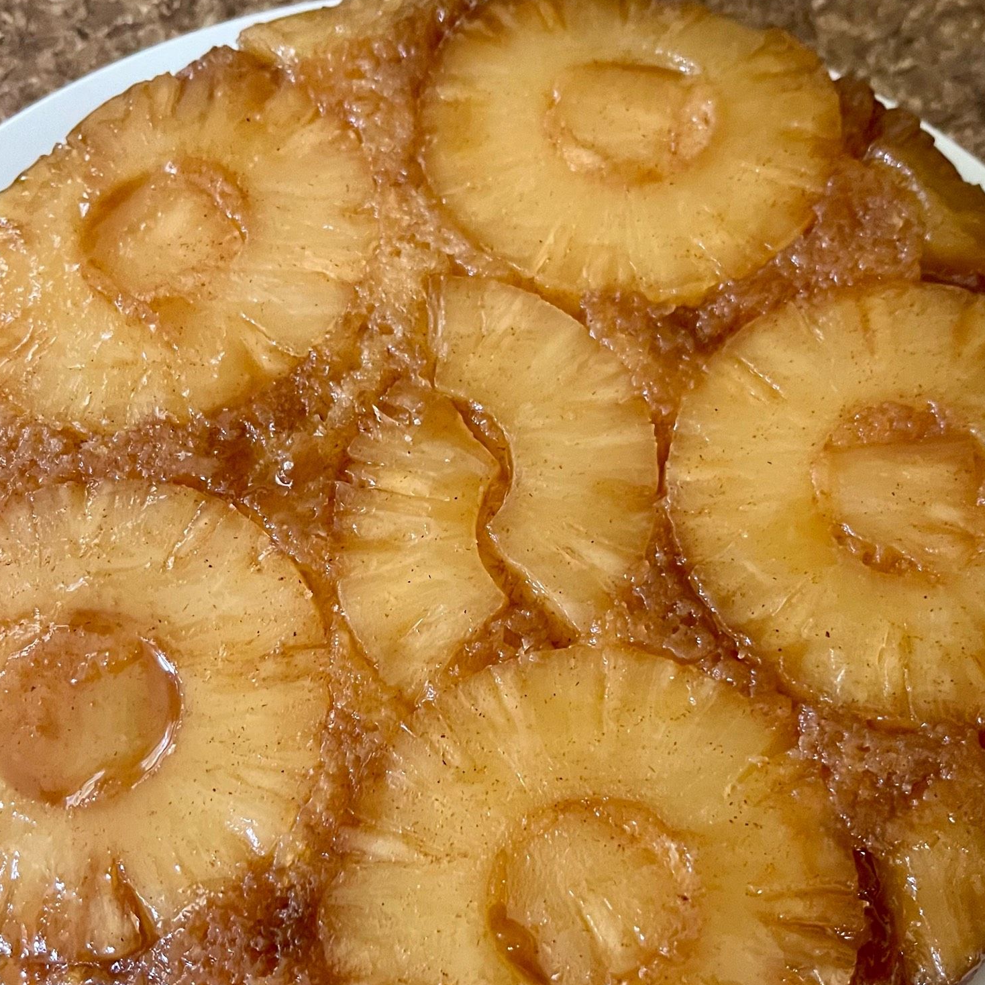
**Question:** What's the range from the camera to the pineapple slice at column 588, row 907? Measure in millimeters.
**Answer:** Around 293 millimeters

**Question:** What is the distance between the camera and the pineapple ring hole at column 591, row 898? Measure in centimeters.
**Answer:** Around 29.3 centimeters

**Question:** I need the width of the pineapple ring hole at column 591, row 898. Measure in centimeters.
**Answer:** Around 3.2 centimeters

